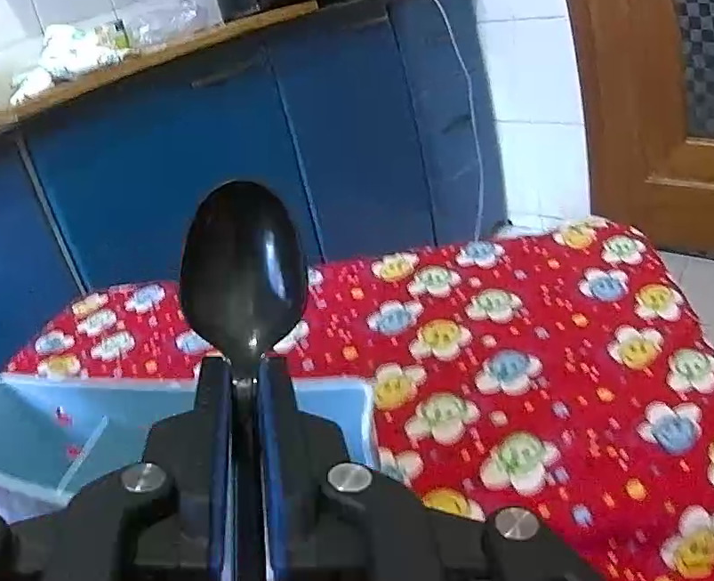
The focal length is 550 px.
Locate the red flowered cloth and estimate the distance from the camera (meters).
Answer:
(549, 374), 0.322 meters

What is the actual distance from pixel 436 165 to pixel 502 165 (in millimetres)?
373

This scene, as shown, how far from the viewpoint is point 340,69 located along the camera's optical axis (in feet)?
3.44

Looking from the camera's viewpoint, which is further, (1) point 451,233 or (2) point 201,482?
(1) point 451,233

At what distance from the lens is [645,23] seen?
3.567 feet

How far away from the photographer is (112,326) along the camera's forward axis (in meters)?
0.48

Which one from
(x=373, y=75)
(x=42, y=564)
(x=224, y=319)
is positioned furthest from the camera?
(x=373, y=75)

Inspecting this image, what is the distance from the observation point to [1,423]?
8.92 inches

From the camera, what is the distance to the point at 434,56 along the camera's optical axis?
1273mm

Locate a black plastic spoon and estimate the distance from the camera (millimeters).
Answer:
[244,267], 121 millimeters

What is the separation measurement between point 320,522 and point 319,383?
0.12 m

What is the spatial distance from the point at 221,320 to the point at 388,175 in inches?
44.90

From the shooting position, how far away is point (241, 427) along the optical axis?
111 mm

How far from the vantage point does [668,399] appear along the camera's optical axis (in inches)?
10.92

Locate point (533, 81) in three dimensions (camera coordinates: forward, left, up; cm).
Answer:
(140.6, -51.9, 56.3)

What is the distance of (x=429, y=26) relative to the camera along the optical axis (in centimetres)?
123.8

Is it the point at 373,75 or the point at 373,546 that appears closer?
the point at 373,546

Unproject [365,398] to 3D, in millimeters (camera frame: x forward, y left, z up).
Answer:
(192, -4, -38)

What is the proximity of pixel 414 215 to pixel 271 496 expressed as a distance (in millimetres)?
1283

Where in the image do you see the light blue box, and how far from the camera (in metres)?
(23, 445), 0.234 metres
